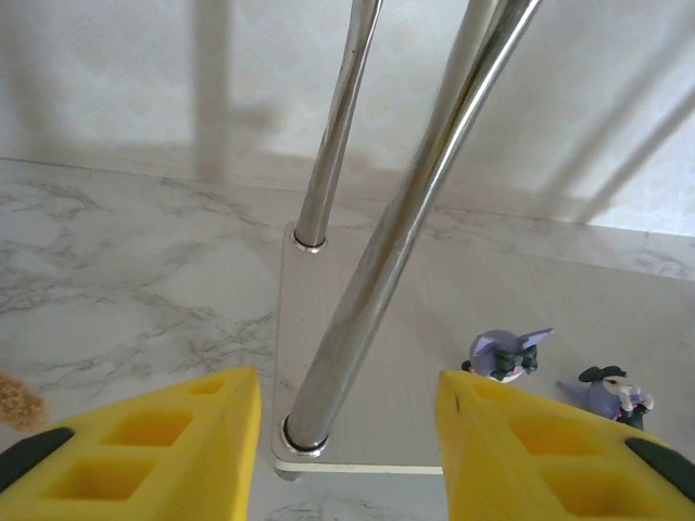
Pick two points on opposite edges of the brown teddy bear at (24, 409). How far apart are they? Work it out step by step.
Physical size ≈ 2.8 cm
Edge pixels: (24, 382), (24, 432)
Size in the image = 432 − 382 = 50 px
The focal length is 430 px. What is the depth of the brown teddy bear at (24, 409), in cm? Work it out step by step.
Distance from the camera = focal length × physical size ÷ size in the image = 430 × 2.8 ÷ 50 = 24.1 cm
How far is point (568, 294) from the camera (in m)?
0.396
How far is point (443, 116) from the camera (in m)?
0.090
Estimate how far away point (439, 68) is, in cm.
40.1
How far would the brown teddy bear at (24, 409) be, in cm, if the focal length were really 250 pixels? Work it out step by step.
Distance from the camera = focal length × physical size ÷ size in the image = 250 × 2.8 ÷ 50 = 14.0 cm
